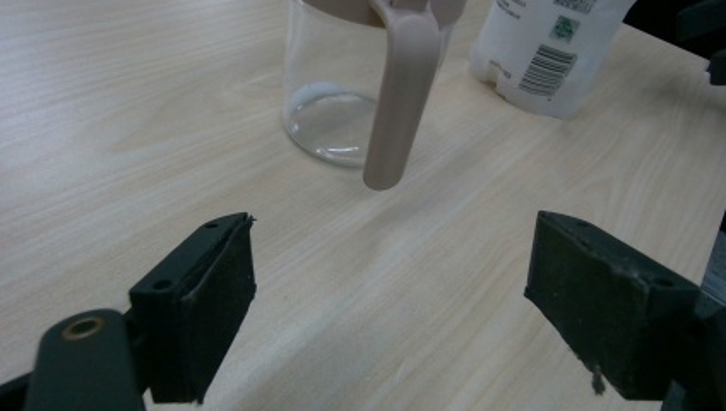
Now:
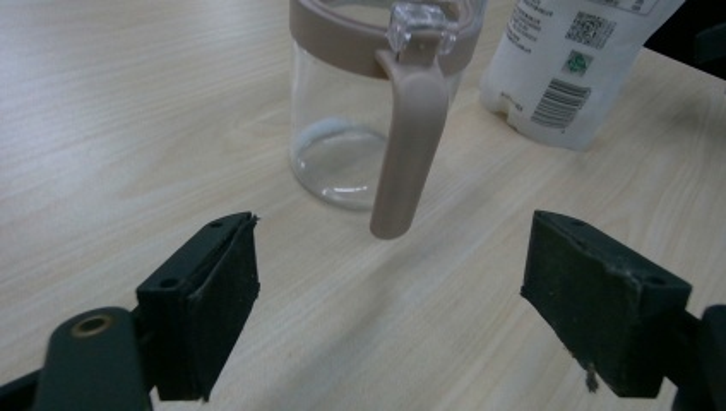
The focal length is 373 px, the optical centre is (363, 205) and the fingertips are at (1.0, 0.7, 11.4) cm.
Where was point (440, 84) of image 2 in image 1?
[434, 28]
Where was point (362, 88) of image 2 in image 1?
[356, 41]
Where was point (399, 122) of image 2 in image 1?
[392, 67]
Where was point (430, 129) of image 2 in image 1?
[422, 75]
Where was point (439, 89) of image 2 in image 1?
[432, 33]
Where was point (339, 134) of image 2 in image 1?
[333, 96]
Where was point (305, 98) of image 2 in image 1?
[299, 53]
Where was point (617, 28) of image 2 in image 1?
out of view
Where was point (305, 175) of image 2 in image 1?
[298, 135]
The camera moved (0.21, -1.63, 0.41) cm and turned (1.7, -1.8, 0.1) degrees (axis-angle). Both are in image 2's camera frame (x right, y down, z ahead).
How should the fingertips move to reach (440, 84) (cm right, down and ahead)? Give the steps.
In image 1: (434, 28)
Lens distortion: small
Without the rotation = (434, 28) rotated by (-1.7, 1.8, -0.1) degrees = (445, 40)
Disparity in y = 40 - 84 = -44 px
Pixels from centre = 40 - 205 = -165 px
Depth = (focal length * move down - pixels from centre * move ahead) / disparity = (373 * (-1.63) - (-165) * 0.41) / (-44) = (-607.99 - (-67.65)) / (-44) = -540.34 / (-44) = 12.3 cm
Right of the camera = (x - centre x) * depth / focal length = (440 - 363) * 12.3 / 373 = 2.5 cm
Down from the camera = (y - centre y) * depth / focal length = (84 - 205) * 12.3 / 373 = -4.0 cm
Offset = (right, down, depth) - fingertips = (2.5, -4.0, 12.3) - (1.0, 0.7, 11.4) = (1.5, -4.7, 0.9) cm
Between the fingers? no
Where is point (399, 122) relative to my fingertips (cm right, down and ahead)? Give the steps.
In image 1: (392, 67)
Lens distortion: small
Without the rotation = (392, 67) rotated by (-1.7, 1.8, -0.1) degrees = (403, 79)
Disparity in y = 79 - 122 = -43 px
Pixels from centre = 79 - 205 = -126 px
Depth = (focal length * move down - pixels from centre * move ahead) / disparity = (373 * (-1.63) - (-126) * 0.41) / (-43) = (-607.99 - (-51.66)) / (-43) = -556.33 / (-43) = 12.9 cm
Right of the camera = (x - centre x) * depth / focal length = (399 - 363) * 12.9 / 373 = 1.2 cm
Down from the camera = (y - centre y) * depth / focal length = (122 - 205) * 12.9 / 373 = -2.9 cm
Offset = (right, down, depth) - fingertips = (1.2, -2.9, 12.9) - (1.0, 0.7, 11.4) = (0.2, -3.6, 1.5) cm
Between the fingers? no
